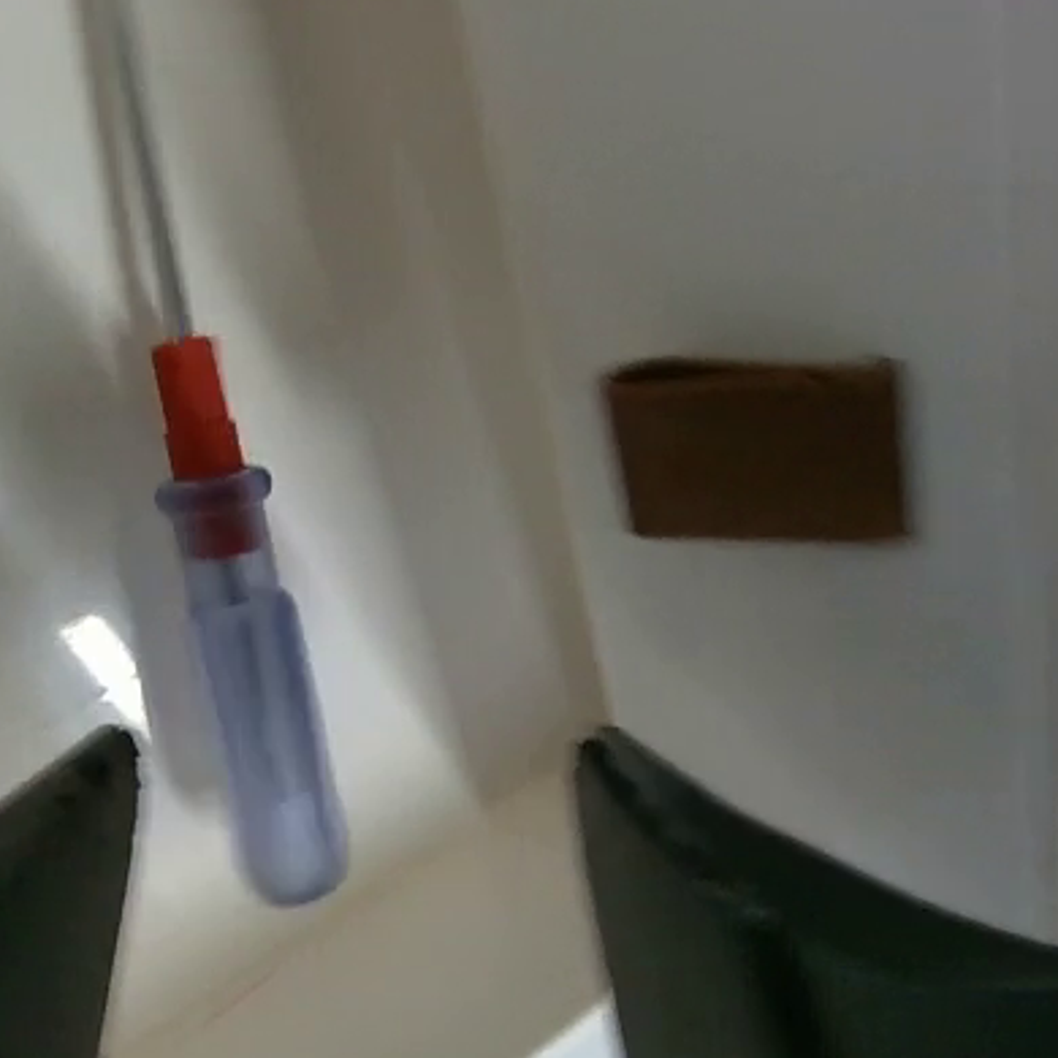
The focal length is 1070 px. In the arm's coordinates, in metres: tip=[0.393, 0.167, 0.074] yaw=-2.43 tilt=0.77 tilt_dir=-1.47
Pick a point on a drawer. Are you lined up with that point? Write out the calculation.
Drawer: at (359, 996)
Going straight down, the gripper lands at: (195, 636)
Error right in the picture ≈ 0.046 m
Error up in the picture ≈ -0.108 m
Picture right, in the arm's axes = (cos(yaw), sin(yaw)) = (cos(-2.43), sin(-2.43)) = (-0.757, -0.653)
Picture up, in the arm's axes = (-sin(yaw), cos(yaw)) = (0.653, -0.757)
Move = error right · picture right + error up · picture up = 0.046 · (-0.757, -0.653) + (-0.108) · (0.653, -0.757) = (-0.105, 0.052) m
Goal = tip + move = (0.393, 0.167) + (-0.105, 0.052) = (0.288, 0.219) m
Length of the move = √((-0.105)² + 0.052²) = 0.117 m
Lined up (within 0.02 m)? 0.117 ≥ 0.02, so no
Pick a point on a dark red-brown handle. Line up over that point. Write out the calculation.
Dark red-brown handle: at (758, 448)
Going straight down, the gripper lands at: (195, 636)
Error right in the picture ≈ 0.032 m
Error up in the picture ≈ 0.043 m
Picture right, in the arm's axes = (cos(yaw), sin(yaw)) = (cos(-2.43), sin(-2.43)) = (-0.757, -0.653)
Picture up, in the arm's axes = (-sin(yaw), cos(yaw)) = (0.653, -0.757)
Move = error right · picture right + error up · picture up = 0.032 · (-0.757, -0.653) + 0.043 · (0.653, -0.757) = (0.004, -0.053) m
Goal = tip + move = (0.393, 0.167) + (0.004, -0.053) = (0.397, 0.114) m
Length of the move = √(0.004² + (-0.053)²) = 0.053 m
Lined up to begin with (within 0.02 m)? 0.053 ≥ 0.02, so no
